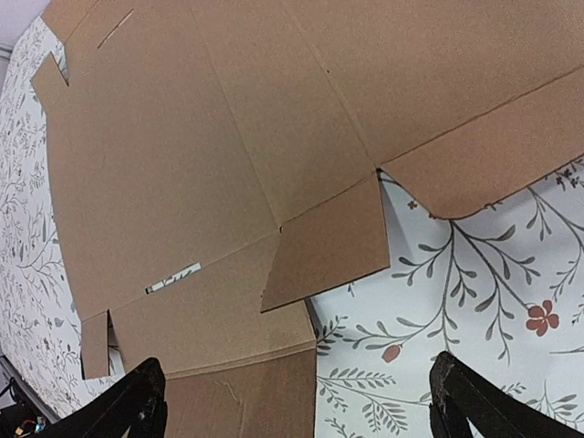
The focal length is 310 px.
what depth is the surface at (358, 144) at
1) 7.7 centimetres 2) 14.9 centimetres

2)

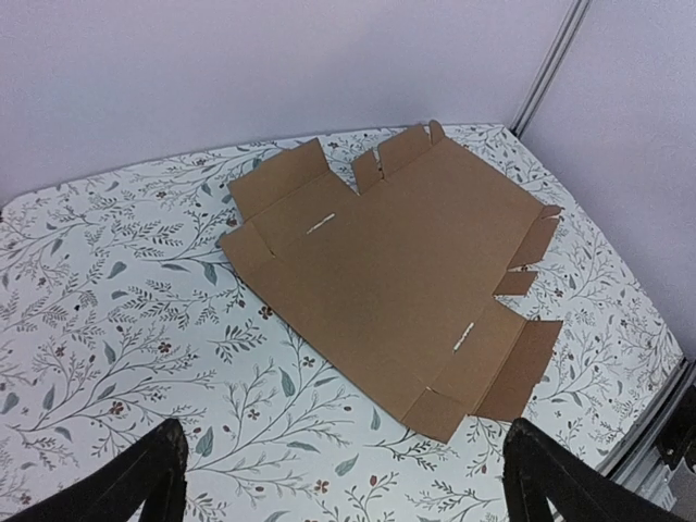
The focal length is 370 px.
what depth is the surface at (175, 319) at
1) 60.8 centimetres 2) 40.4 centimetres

2)

